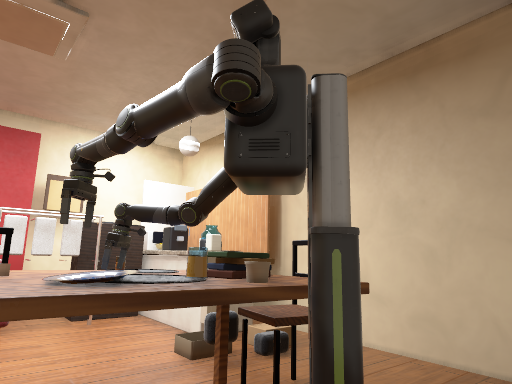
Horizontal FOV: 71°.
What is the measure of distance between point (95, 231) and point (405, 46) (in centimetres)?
428.4

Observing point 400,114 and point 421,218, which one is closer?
point 421,218

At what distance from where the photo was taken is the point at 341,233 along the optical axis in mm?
797

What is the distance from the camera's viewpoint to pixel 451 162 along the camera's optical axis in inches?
122.91

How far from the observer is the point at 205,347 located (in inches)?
118.26

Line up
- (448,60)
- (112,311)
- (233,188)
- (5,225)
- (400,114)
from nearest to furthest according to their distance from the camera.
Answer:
(112,311), (233,188), (448,60), (400,114), (5,225)

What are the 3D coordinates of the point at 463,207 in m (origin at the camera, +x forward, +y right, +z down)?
(2.997, 1.748, 0.131)

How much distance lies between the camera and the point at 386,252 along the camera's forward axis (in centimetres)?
348.8

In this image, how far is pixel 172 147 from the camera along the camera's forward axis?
7.08 meters

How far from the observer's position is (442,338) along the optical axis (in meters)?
2.99

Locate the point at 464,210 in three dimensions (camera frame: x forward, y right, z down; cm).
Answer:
(298.8, 175.1, 15.5)

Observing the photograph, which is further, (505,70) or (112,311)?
(505,70)

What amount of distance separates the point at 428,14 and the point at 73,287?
3.40 m

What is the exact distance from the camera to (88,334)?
147.83 inches

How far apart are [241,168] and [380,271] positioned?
3.12 metres

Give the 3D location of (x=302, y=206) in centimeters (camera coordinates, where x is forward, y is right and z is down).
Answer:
(445.4, 58.2, 18.2)

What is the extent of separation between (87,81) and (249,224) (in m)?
2.74

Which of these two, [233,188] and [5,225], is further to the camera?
[5,225]

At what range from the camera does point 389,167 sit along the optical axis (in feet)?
11.76

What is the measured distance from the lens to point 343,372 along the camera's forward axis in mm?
745

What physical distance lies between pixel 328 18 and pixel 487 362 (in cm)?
309.2

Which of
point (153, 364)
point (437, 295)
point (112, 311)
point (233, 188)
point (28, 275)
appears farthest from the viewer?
point (437, 295)

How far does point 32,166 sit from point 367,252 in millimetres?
4962
